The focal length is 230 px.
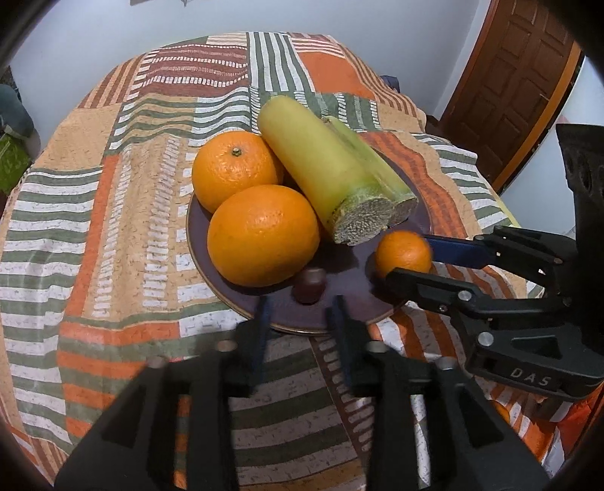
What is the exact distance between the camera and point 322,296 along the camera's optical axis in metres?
0.141

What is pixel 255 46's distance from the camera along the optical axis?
335 millimetres

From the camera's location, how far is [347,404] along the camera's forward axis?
103mm

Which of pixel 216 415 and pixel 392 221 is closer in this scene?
pixel 216 415

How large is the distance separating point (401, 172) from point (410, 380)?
0.609 feet

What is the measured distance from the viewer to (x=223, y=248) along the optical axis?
0.108 meters

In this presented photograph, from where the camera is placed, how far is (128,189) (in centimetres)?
17.1

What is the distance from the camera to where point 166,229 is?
15.4cm

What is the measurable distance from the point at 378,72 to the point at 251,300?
5.468ft

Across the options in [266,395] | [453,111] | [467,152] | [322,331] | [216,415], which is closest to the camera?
[216,415]

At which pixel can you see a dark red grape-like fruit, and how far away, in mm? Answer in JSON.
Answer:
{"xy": [310, 284], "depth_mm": 127}

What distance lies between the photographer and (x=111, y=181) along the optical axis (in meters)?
0.173

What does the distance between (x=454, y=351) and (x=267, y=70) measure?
438mm

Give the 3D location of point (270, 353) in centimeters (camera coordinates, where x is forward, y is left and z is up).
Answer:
(12.0, 1.9, -6.2)

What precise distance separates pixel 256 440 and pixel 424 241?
0.151m

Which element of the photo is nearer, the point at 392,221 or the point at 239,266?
the point at 239,266

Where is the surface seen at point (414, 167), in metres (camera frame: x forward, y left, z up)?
(0.225, -0.122, 0.084)

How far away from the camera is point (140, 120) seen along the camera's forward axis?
0.198m
